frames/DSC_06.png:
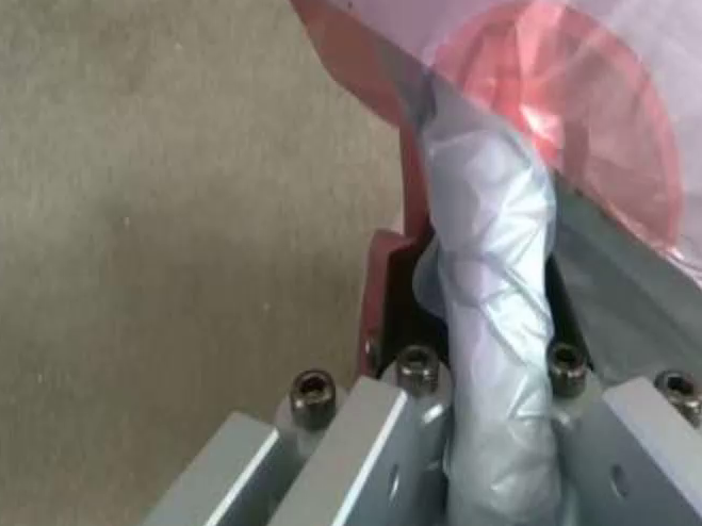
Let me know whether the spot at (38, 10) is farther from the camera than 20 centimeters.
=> yes
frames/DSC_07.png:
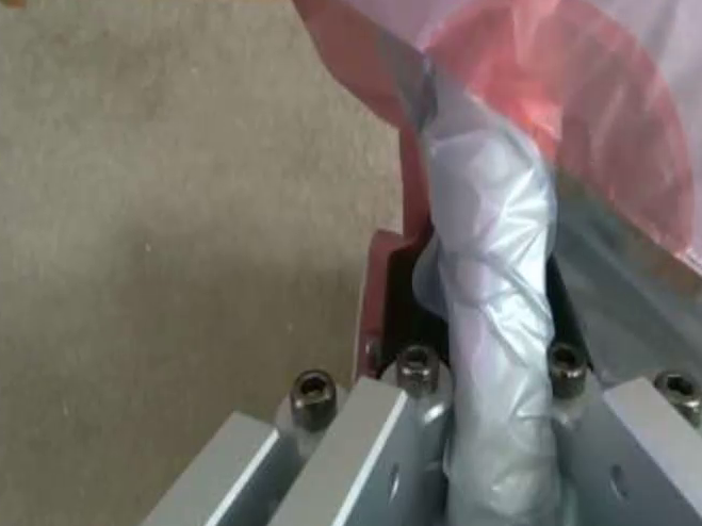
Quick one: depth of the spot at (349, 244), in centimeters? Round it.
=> 42 centimeters
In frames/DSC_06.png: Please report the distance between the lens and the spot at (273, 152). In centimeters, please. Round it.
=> 44 centimeters
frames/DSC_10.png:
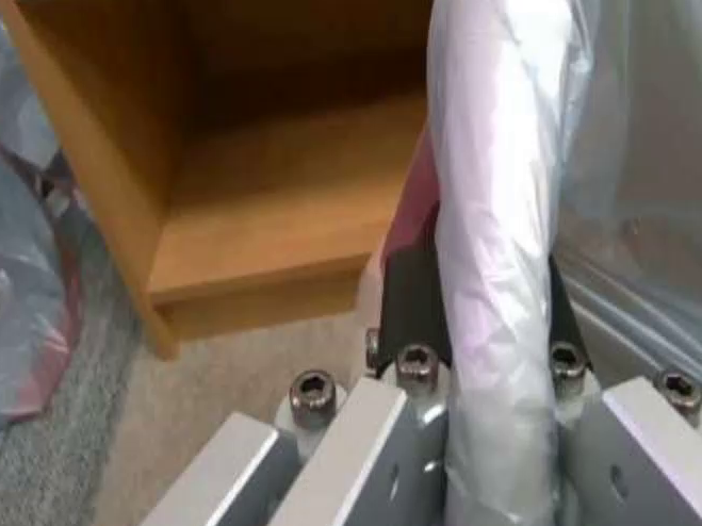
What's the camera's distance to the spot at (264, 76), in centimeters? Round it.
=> 69 centimeters
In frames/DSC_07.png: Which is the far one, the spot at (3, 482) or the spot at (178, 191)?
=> the spot at (178, 191)
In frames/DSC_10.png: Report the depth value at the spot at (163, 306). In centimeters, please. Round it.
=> 52 centimeters
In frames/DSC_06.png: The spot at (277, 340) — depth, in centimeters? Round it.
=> 40 centimeters
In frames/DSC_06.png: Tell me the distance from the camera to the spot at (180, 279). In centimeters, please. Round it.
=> 40 centimeters
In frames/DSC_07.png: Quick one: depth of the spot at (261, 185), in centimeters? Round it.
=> 42 centimeters
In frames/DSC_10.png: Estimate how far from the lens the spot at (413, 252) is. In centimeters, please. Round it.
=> 13 centimeters
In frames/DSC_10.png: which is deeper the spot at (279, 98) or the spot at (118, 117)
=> the spot at (279, 98)
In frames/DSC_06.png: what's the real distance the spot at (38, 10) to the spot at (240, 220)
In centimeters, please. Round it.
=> 20 centimeters
